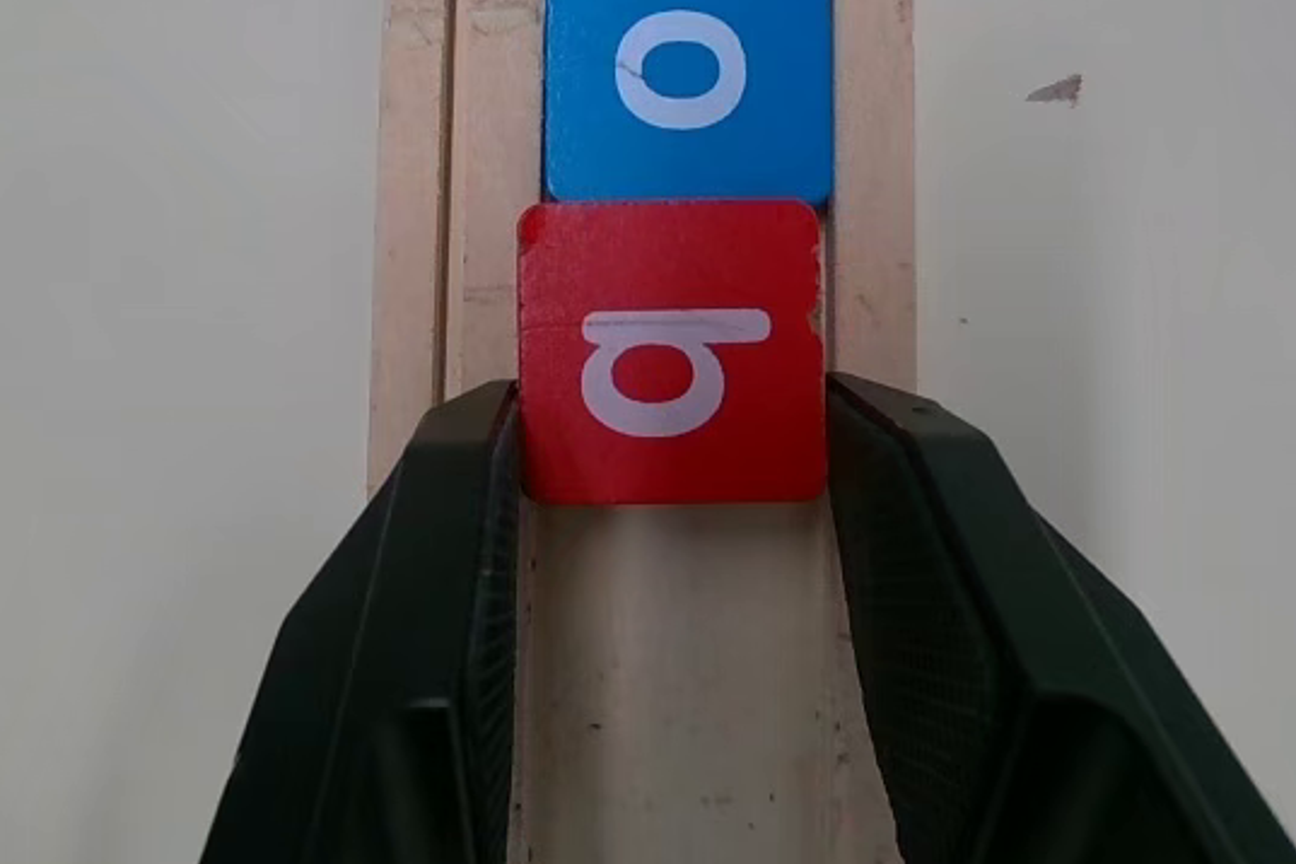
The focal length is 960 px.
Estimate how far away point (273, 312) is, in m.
0.123
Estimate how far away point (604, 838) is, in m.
0.104
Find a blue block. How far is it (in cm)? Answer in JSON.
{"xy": [689, 37], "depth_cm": 10.6}
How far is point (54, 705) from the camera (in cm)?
12.7
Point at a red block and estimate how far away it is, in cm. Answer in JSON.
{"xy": [672, 358], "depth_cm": 9.4}
